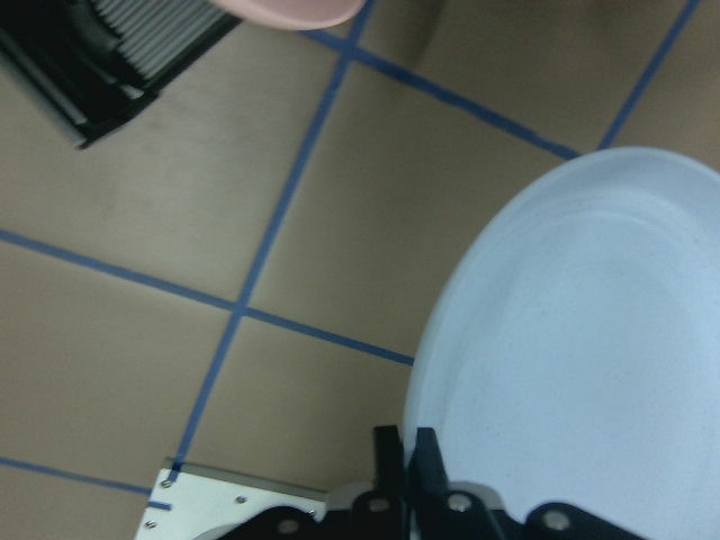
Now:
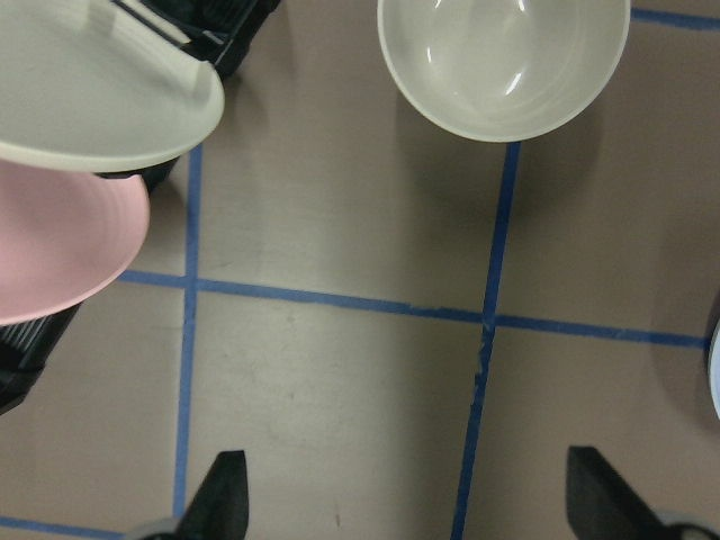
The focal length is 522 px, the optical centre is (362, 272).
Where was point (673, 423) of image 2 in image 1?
hidden
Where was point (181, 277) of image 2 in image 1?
[341, 39]
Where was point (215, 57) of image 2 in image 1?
out of view
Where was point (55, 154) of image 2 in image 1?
out of view
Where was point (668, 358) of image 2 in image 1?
hidden
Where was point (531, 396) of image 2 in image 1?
hidden
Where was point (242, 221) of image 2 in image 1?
out of view
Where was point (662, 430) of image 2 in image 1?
hidden
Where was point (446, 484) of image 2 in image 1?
hidden
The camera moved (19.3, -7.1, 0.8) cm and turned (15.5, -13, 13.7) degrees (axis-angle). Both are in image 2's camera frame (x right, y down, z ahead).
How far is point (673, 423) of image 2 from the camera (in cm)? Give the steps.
In image 1: hidden, so can't triangulate
Estimated depth ≈ 42.8 cm
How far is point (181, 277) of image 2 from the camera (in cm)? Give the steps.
In image 1: (341, 39)
Lens distortion: small
Corrected for the turn = (341, 39) rotated by (-15.5, 13, -13.7) degrees = (422, 189)
Parallax in x = 422 - 181 = 241 px
Pixels from centre = 422 - 362 = 60 px
Depth = (focal length * move right - pixels from centre * move ahead) / parallax = (522 * 19.3 - 60 * 0.8) / 241 = (10074.6 - 48) / 241 = 10026.6 / 241 = 41.6 cm
